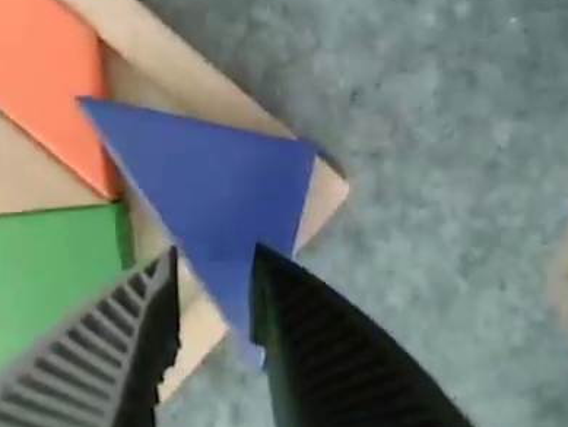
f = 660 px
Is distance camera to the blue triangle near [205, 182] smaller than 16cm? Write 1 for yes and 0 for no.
1

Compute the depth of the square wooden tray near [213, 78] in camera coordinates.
~12.2cm

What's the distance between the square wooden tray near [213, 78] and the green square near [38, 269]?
~5.2cm

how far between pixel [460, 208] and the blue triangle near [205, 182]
~5.1cm

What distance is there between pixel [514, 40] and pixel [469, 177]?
~2.7cm

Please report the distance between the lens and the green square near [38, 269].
~13.1cm

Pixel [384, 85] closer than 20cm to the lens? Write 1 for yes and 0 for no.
1

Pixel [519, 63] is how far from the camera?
~12.6cm

